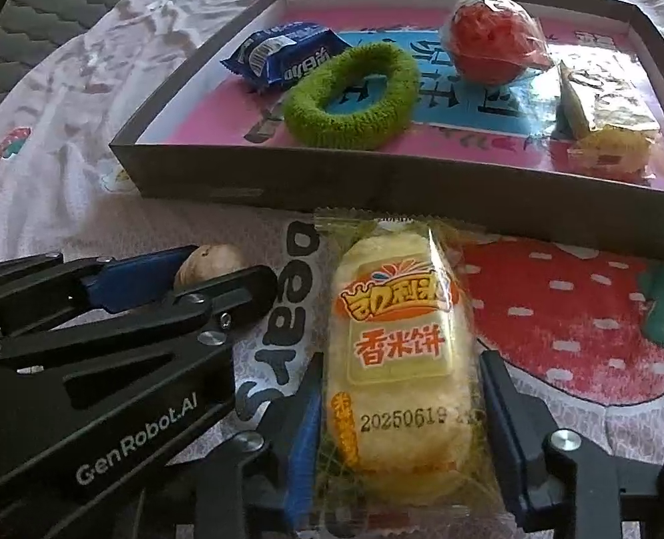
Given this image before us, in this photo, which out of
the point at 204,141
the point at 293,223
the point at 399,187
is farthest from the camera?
the point at 204,141

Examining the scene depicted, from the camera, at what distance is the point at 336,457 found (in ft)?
0.30

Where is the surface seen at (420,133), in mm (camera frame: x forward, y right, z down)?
(188, 41, -67)

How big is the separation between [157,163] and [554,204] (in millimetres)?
181

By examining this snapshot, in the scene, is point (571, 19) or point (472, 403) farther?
point (571, 19)

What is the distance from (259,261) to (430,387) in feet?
0.33

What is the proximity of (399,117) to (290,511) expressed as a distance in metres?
0.17

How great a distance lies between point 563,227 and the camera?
135 mm

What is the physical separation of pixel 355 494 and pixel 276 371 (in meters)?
0.06

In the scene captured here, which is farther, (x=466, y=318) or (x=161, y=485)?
(x=466, y=318)

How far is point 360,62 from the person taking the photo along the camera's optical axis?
0.21 m

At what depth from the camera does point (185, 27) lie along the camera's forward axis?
1.174ft

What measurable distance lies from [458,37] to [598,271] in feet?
0.43

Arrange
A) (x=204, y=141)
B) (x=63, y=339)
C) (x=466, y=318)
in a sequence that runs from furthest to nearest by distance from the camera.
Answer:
(x=204, y=141)
(x=466, y=318)
(x=63, y=339)

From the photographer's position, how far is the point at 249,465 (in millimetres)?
72

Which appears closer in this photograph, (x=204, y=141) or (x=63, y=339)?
(x=63, y=339)

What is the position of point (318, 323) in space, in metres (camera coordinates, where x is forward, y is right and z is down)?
(0.145, -0.005, 0.019)

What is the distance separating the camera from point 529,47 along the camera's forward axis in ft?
0.52

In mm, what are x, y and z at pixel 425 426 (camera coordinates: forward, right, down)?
(87, 20, 36)

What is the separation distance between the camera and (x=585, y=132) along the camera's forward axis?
5.53 inches

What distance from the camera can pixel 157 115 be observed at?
223 mm

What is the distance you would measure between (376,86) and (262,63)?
7.2 centimetres

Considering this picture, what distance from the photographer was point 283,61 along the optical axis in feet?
0.73
